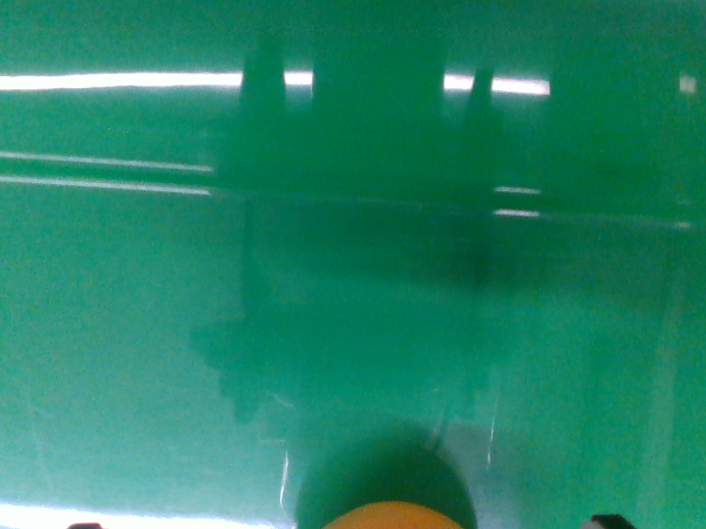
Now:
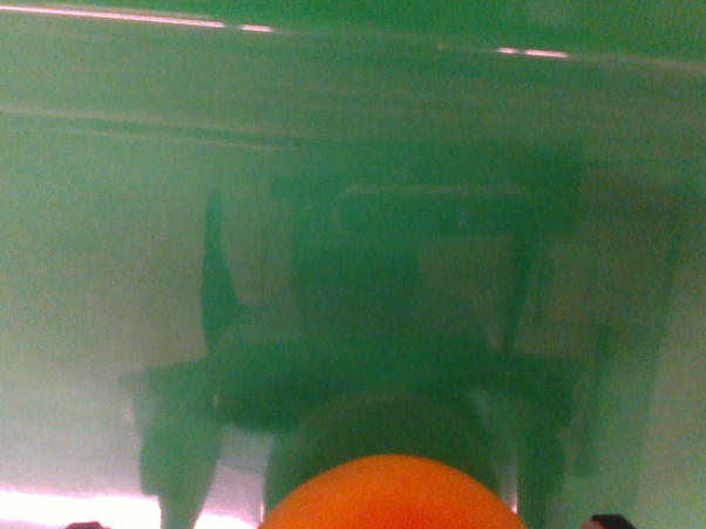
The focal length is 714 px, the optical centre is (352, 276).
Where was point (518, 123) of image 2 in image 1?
[478, 257]
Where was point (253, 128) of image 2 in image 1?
[289, 264]
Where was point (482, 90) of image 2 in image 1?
[451, 235]
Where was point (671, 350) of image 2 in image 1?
[593, 416]
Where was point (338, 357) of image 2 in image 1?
[352, 426]
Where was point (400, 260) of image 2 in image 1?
[396, 356]
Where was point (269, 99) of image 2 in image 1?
[299, 243]
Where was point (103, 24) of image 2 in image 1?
[181, 194]
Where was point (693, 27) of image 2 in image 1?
[601, 188]
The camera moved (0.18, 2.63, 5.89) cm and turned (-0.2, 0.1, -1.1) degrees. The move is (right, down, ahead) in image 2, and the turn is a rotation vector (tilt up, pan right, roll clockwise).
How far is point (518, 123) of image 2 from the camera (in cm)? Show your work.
In image 1: (478, 257)
Lens distortion: small
With the camera's turn undone = (478, 257) rotated by (0.2, -0.1, 1.1) degrees = (477, 257)
Disparity in y = 257 - 123 = 134 px
Pixels from centre = 257 - 276 = -19 px
Depth = (focal length * move down - pixels from centre * move ahead) / disparity = (714 * 2.63 - (-19) * 5.89) / 134 = (1877.82 - (-111.91)) / 134 = 1989.73 / 134 = 14.8 cm
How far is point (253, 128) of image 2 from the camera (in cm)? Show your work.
In image 1: (289, 264)
Lens distortion: small
With the camera's turn undone = (289, 264) rotated by (0.2, -0.1, 1.1) degrees = (288, 260)
Disparity in y = 260 - 128 = 132 px
Pixels from centre = 260 - 276 = -16 px
Depth = (focal length * move down - pixels from centre * move ahead) / disparity = (714 * 2.63 - (-16) * 5.89) / 132 = (1877.82 - (-94.24)) / 132 = 1972.06 / 132 = 14.9 cm
